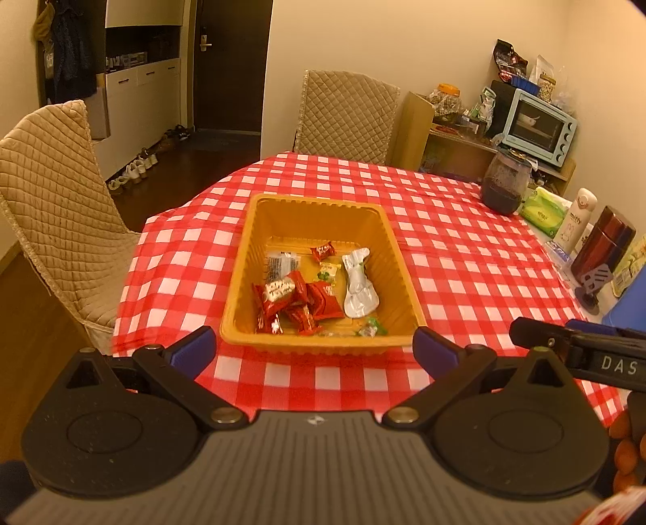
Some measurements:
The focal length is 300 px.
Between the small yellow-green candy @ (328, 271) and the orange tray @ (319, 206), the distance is 11.6 cm.
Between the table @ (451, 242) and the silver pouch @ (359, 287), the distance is 27.7 cm.
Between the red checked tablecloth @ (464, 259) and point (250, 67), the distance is 301.0 cm.
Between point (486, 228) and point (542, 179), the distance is 107.8 cm.
